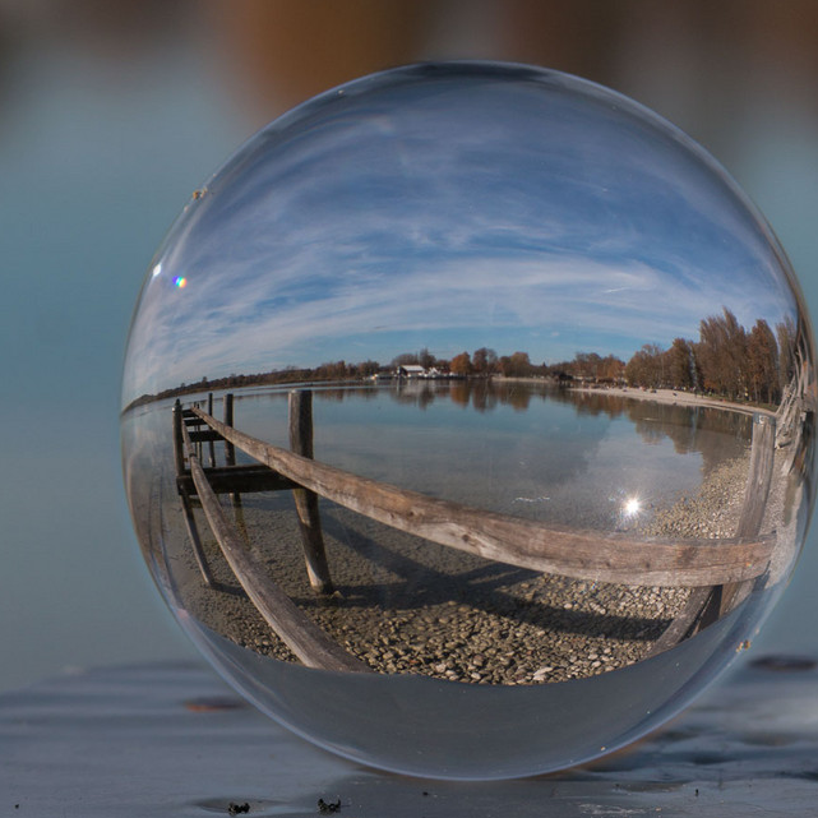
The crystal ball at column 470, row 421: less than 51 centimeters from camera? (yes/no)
yes
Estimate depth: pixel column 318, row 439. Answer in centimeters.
21.2 centimeters
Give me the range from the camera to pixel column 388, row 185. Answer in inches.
8.3 inches
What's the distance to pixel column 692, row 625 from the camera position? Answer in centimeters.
22.6 centimeters
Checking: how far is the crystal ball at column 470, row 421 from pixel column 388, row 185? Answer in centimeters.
2.8 centimeters
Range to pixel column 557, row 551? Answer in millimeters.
213 millimeters
